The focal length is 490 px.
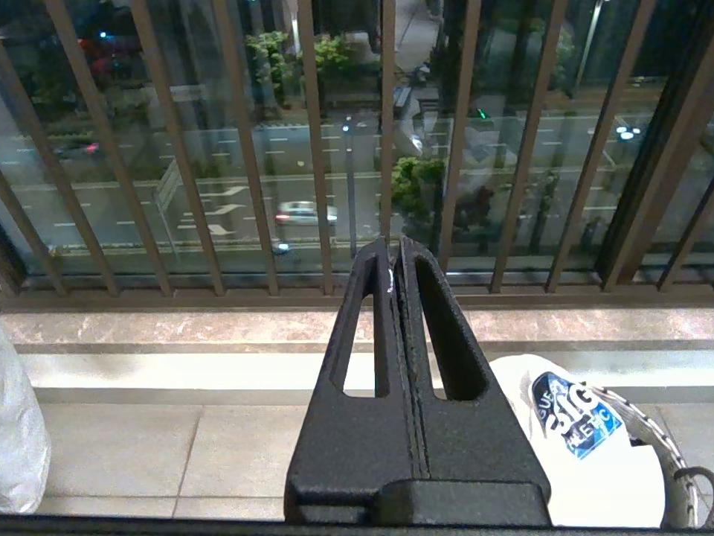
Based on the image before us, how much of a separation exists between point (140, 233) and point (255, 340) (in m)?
0.37

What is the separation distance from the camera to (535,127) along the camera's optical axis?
0.91 m

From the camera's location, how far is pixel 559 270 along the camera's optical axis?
111.0 centimetres

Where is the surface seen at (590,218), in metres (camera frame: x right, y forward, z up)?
(0.515, 1.076, 0.109)

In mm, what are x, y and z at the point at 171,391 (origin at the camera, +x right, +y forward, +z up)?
(-501, 1282, -332)

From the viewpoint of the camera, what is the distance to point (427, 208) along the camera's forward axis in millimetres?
1062

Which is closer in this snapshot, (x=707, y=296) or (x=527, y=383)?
(x=527, y=383)

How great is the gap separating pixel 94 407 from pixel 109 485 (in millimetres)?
223

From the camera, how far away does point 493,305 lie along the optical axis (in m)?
1.13

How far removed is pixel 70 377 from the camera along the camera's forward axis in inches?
48.75

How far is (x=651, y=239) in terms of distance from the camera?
1.07 meters

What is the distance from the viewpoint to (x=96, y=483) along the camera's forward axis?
1.12m

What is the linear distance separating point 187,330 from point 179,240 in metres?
0.21

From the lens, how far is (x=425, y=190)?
1.03 meters

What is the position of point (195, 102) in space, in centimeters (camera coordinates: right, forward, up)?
(-30.8, 91.2, 31.4)

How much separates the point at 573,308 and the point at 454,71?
2.066 ft

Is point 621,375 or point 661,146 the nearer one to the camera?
point 661,146

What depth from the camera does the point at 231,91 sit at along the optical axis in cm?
89.3

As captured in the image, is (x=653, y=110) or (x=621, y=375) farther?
(x=621, y=375)

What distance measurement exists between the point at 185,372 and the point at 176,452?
198mm

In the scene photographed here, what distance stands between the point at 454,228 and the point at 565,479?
0.56 m
